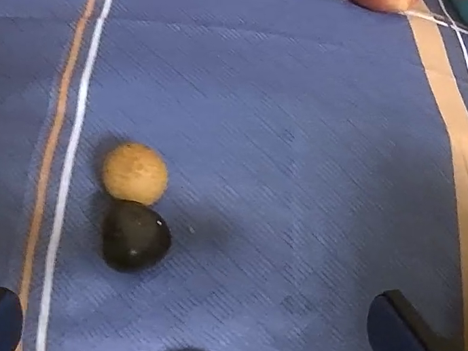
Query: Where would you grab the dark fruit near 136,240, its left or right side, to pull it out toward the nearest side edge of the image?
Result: left
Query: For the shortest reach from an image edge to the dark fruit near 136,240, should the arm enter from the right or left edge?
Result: left
